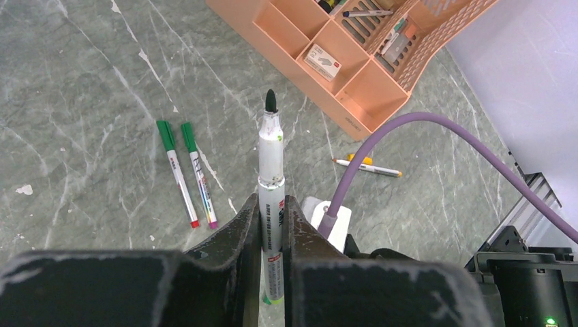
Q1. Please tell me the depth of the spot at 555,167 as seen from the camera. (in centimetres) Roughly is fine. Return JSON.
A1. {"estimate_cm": 65}

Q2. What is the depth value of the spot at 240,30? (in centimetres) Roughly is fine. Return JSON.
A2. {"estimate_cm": 45}

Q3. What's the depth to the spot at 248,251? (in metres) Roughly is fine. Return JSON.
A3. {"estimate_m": 0.08}

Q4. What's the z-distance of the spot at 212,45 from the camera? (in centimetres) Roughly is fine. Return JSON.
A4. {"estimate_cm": 43}

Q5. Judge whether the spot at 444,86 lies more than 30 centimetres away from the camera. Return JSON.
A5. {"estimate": true}

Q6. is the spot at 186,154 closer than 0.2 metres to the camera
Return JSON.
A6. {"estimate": false}

